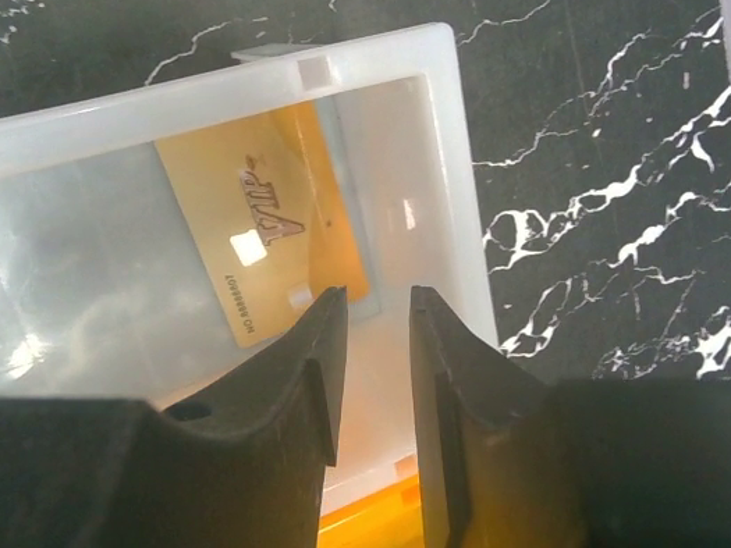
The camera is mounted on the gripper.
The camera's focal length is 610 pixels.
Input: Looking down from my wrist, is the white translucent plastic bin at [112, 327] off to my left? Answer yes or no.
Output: Yes.
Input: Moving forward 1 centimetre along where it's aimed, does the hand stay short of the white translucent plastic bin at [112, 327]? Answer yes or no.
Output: Yes.
